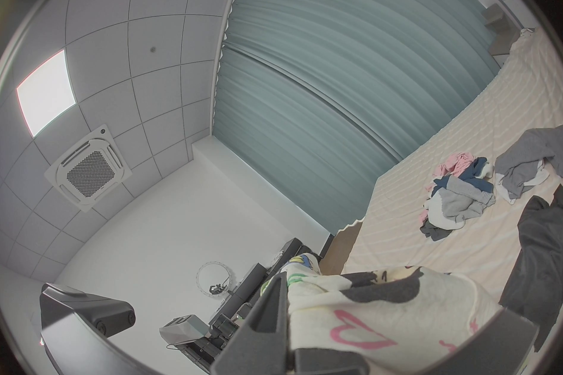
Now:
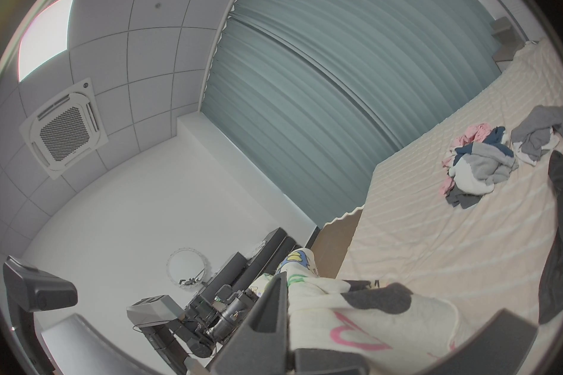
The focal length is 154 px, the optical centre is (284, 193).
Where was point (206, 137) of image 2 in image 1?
[220, 160]
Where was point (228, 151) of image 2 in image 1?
[241, 171]
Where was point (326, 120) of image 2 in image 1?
[327, 138]
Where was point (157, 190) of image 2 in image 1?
[181, 212]
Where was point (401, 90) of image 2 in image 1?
[394, 102]
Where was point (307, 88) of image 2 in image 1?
[306, 110]
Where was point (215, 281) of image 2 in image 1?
[239, 290]
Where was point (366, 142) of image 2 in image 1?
[366, 155]
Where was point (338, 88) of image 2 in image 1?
[334, 108]
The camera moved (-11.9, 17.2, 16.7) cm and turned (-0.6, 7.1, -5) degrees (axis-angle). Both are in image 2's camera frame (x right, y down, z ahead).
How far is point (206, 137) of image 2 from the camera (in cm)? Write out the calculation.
Match in image 1: (220, 160)
Lens distortion: too large to triangulate
Estimated depth ~ 217.4 cm
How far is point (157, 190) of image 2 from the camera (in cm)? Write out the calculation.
Match in image 1: (181, 212)
Lens distortion: too large to triangulate
Estimated depth ~ 180.9 cm
